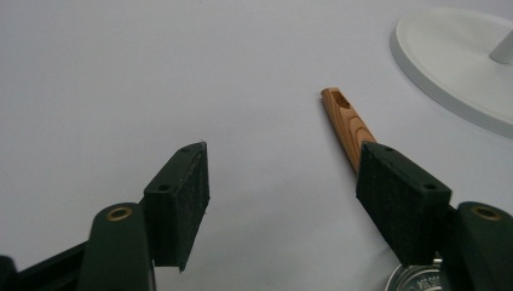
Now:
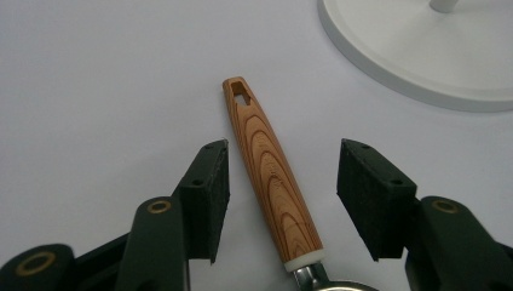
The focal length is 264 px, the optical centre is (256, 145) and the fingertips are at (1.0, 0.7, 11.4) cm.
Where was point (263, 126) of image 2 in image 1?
[363, 125]
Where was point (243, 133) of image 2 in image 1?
[348, 129]
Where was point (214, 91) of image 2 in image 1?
[312, 98]
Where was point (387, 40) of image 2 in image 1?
[455, 78]
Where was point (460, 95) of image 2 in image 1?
out of view
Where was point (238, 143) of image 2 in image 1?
[341, 137]
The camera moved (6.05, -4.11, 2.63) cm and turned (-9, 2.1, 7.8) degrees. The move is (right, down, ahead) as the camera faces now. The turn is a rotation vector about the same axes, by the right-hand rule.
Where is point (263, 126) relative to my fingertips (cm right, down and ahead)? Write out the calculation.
Match in image 1: (363, 125)
Lens distortion: small
With the camera's turn undone = (363, 125) rotated by (9, -2.1, -7.8) degrees = (348, 69)
Disparity in x = 348 − 263 = 85 px
Pixels from centre = 348 − 256 = 92 px
Depth = (focal length × move right − pixels from centre × move ahead) / disparity = (264 × 6.05 − 92 × 2.63) / 85 = (1597.2 − 241.96) / 85 = 1355.24 / 85 = 15.9 cm
Right of the camera = (x − centre x) × depth / focal length = (263 − 256) × 15.9 / 264 = 0.4 cm
Down from the camera = (y − centre y) × depth / focal length = (126 − 145) × 15.9 / 264 = -1.1 cm
Offset = (right, down, depth) − fingertips = (0.4, -1.1, 15.9) − (1.0, 0.7, 11.4) = (-0.6, -1.8, 4.5) cm
Would the fingertips close on that exact spot? no
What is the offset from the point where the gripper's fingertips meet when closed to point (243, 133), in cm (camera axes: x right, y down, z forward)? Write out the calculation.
Match in image 1: (348, 129)
Lens distortion: small
With the camera's turn undone = (348, 129) rotated by (9, -2.1, -7.8) degrees = (334, 75)
Disparity in x = 334 − 243 = 91 px
Pixels from centre = 334 − 256 = 78 px
Depth = (focal length × move right − pixels from centre × move ahead) / disparity = (264 × 6.05 − 78 × 2.63) / 91 = (1597.2 − 205.14) / 91 = 1392.06 / 91 = 15.3 cm
Right of the camera = (x − centre x) × depth / focal length = (243 − 256) × 15.3 / 264 = -0.8 cm
Down from the camera = (y − centre y) × depth / focal length = (133 − 145) × 15.3 / 264 = -0.7 cm
Offset = (right, down, depth) − fingertips = (-0.8, -0.7, 15.3) − (1.0, 0.7, 11.4) = (-1.8, -1.4, 3.9) cm
Would the fingertips close on that exact spot? no
